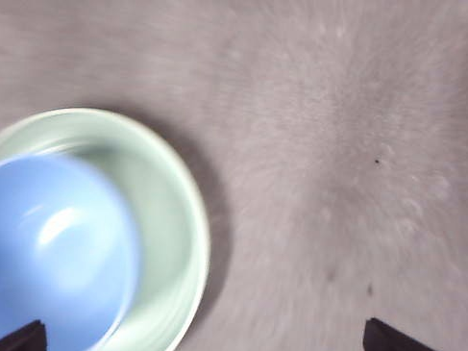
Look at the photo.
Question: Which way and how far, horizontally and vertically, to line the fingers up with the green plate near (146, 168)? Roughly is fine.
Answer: left by 4 centimetres / up by 0 centimetres

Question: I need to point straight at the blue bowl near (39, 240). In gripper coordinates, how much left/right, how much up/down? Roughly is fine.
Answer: left by 12 centimetres / down by 5 centimetres

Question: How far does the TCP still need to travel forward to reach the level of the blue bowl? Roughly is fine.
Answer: 18 centimetres

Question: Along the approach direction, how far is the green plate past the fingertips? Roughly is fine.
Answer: 19 centimetres

